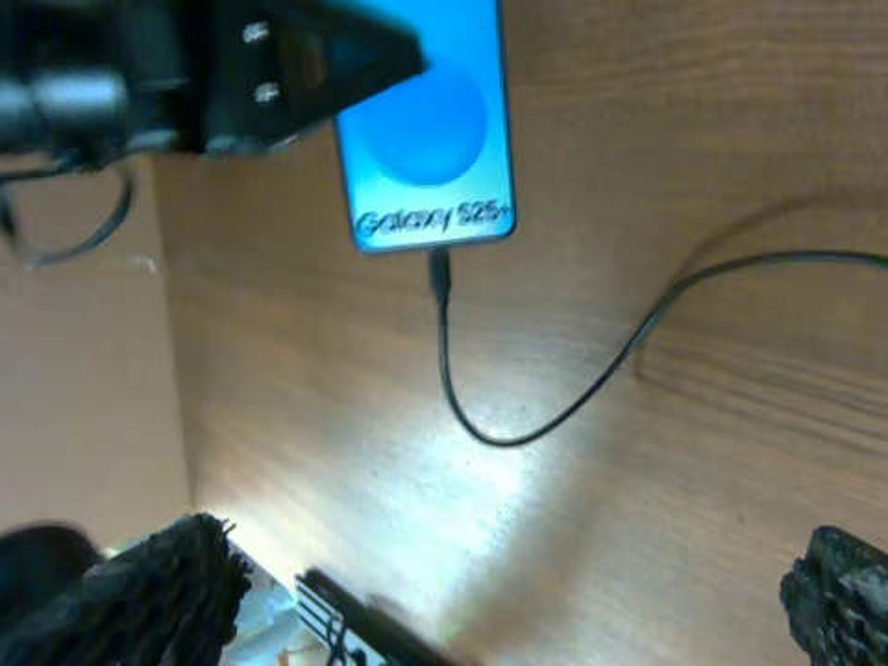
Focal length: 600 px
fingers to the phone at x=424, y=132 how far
210 millimeters
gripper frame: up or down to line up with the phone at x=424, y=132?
up
